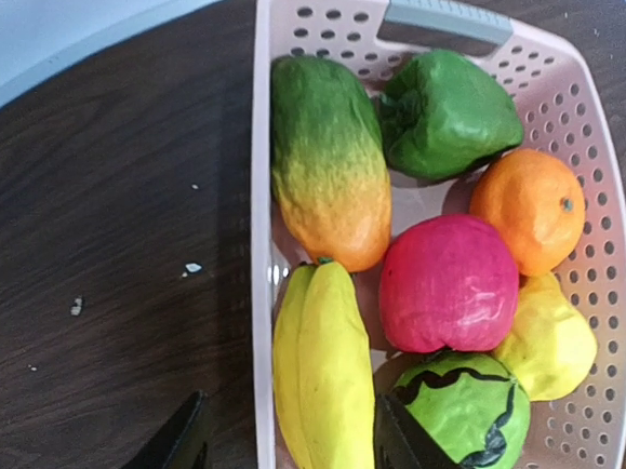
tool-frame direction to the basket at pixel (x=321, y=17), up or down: up
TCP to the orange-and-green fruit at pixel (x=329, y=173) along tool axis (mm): 95
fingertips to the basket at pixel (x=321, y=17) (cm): 17
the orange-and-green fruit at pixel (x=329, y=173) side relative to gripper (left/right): right
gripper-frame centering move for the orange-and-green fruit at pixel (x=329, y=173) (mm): right by 16 and up by 40
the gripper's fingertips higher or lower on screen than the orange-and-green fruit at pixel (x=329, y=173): lower
